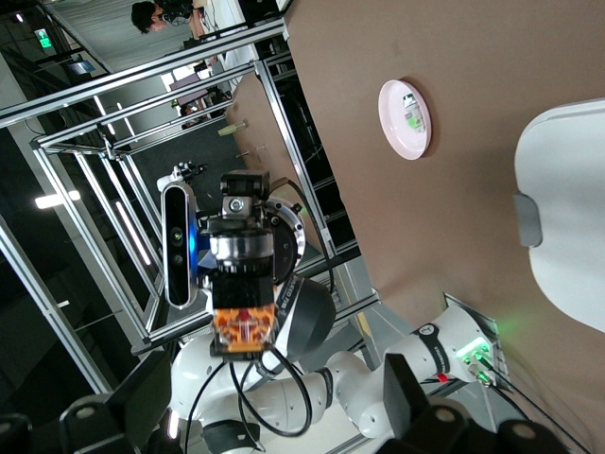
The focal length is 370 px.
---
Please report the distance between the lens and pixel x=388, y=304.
Somewhere near 58.9 inches.

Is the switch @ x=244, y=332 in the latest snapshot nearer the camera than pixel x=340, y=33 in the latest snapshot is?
Yes.

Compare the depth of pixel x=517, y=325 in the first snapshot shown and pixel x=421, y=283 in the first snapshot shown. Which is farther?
Pixel x=421, y=283 in the first snapshot shown is the more distant one.

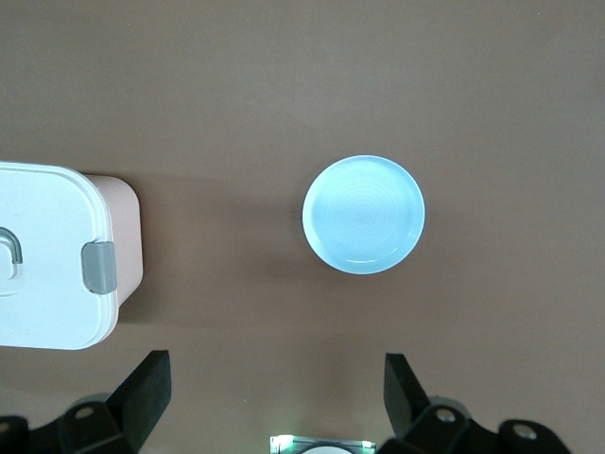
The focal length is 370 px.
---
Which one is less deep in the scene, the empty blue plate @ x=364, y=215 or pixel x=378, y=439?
Going with the empty blue plate @ x=364, y=215.

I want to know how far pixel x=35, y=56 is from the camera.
21.2 inches, roughly.

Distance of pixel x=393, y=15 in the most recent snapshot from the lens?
Looks like 20.1 inches.

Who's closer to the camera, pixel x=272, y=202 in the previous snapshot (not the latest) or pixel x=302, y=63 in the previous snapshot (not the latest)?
Pixel x=272, y=202 in the previous snapshot (not the latest) is closer to the camera.

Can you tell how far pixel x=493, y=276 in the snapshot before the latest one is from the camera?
Roughly 30.3 inches.

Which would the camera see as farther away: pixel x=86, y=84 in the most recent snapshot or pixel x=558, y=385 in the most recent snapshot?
It's pixel x=558, y=385 in the most recent snapshot.

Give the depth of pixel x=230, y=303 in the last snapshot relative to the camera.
Roughly 24.2 inches.

